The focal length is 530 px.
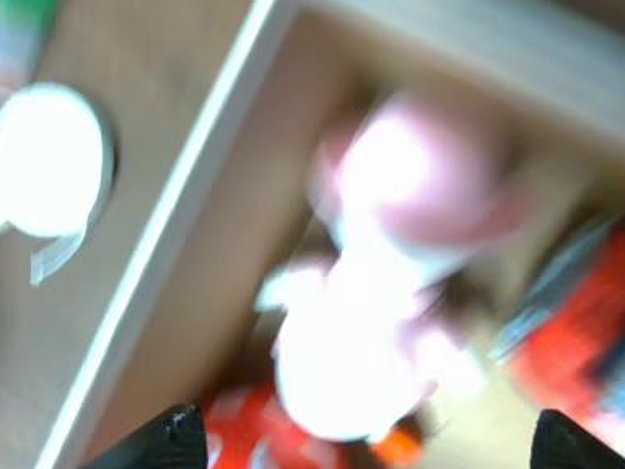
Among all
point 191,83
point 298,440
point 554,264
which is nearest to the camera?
point 554,264

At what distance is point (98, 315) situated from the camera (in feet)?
0.769

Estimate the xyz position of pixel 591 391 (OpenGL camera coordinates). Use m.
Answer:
(0.073, -0.041, -0.130)

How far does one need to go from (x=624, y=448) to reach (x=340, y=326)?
3.32 inches

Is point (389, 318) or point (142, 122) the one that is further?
point (142, 122)

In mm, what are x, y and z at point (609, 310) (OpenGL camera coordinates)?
(81, -21, -136)

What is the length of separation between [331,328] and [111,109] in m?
0.136

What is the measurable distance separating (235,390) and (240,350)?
0.60 inches

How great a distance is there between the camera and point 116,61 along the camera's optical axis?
22.8 cm

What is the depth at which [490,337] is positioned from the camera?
18.8 centimetres

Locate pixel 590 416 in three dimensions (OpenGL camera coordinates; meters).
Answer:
(0.073, -0.048, -0.130)

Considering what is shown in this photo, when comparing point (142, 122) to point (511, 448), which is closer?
point (511, 448)

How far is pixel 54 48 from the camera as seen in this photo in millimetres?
236

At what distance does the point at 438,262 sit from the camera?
5.90 inches

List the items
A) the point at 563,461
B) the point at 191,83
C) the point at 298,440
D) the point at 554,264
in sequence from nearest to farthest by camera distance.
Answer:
the point at 563,461, the point at 554,264, the point at 298,440, the point at 191,83

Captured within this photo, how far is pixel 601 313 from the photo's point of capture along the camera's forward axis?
0.449 feet

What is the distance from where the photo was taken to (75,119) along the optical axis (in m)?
0.231

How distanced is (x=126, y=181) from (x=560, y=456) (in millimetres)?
198

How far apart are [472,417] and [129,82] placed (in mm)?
191

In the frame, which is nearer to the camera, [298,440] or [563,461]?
[563,461]

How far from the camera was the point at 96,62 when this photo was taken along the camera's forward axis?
0.231m

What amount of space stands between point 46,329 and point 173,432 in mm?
179

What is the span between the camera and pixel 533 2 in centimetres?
18.2
